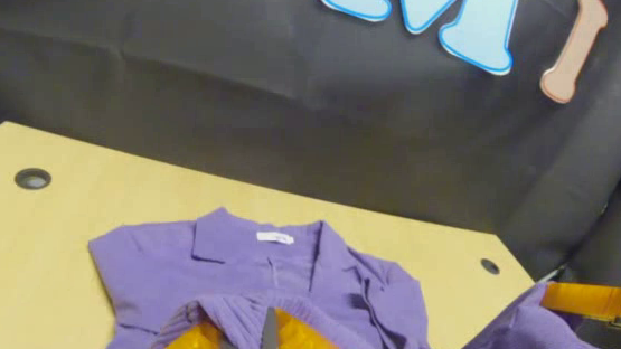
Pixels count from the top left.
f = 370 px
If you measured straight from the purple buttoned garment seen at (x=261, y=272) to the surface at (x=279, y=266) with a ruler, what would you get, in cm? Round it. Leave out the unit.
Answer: 3
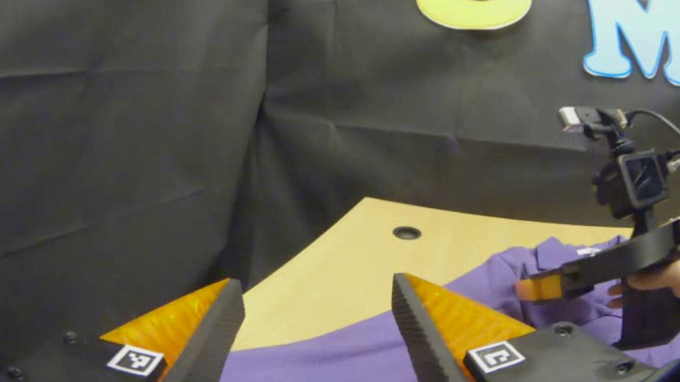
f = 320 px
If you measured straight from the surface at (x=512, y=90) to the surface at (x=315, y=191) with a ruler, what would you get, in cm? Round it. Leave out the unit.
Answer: 70
